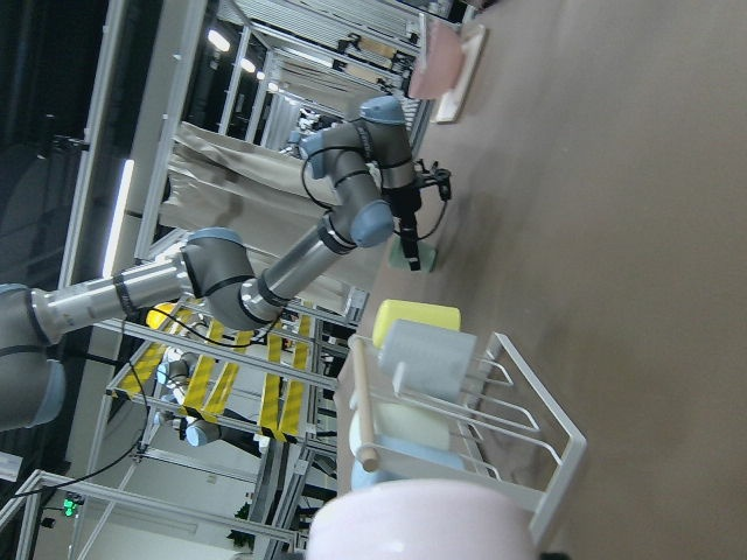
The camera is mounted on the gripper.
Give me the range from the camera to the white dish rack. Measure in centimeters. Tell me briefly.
The camera is 59.7 cm from the white dish rack.
